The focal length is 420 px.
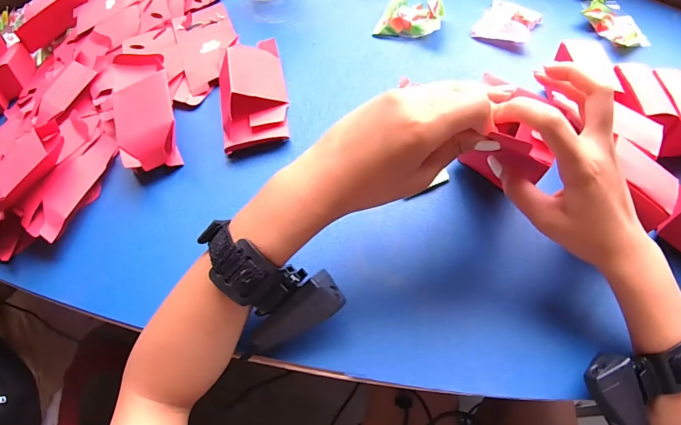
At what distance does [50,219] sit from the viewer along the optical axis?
36.7 centimetres

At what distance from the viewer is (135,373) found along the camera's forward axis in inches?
10.80

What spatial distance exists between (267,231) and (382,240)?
0.402 ft

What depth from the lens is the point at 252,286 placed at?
0.259 m

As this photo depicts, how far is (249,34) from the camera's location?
490 mm

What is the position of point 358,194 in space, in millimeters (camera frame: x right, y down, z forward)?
(10, -10, 246)

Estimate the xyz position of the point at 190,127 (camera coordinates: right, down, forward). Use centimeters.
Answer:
(-16.3, -9.1, 42.8)

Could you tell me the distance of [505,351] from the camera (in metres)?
0.289

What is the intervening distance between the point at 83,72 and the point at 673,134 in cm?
66.9

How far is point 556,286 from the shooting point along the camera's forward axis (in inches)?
12.01

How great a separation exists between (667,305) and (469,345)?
0.150 metres

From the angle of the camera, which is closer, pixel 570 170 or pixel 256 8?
pixel 570 170

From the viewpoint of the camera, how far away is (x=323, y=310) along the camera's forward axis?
281 mm

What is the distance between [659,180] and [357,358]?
27.5 centimetres

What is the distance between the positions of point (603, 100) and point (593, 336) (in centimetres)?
18.7

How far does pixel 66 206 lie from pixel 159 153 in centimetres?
12.4

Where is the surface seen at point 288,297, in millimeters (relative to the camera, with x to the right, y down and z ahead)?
(-35, 56, 278)

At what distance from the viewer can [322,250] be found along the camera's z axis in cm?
34.9

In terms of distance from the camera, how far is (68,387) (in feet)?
2.318
